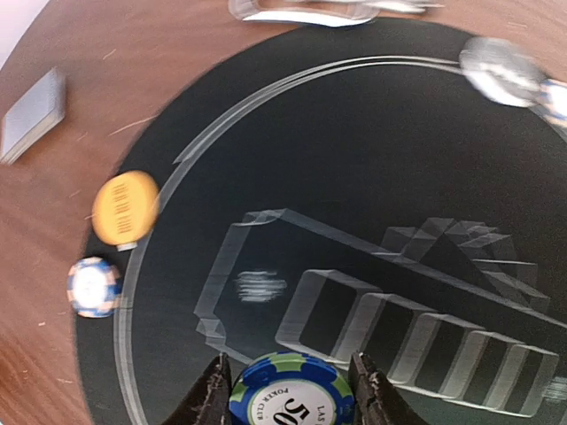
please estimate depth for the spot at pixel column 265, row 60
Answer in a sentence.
Looking through the camera, the spot at pixel column 265, row 60 is about 195 millimetres away.
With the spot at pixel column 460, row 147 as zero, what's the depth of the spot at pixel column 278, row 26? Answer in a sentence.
The spot at pixel column 278, row 26 is more remote from the camera than the spot at pixel column 460, row 147 by 40 millimetres.
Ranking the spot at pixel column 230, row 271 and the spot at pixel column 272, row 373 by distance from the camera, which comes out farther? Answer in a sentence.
Depth comparison of the spot at pixel column 230, row 271 and the spot at pixel column 272, row 373: the farther is the spot at pixel column 230, row 271.
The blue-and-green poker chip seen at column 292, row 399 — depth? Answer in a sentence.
From the viewpoint of this photo, the blue-and-green poker chip seen at column 292, row 399 is 79 millimetres away.
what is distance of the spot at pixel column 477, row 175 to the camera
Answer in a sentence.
Judging by eye, the spot at pixel column 477, row 175 is 160 millimetres from the camera.
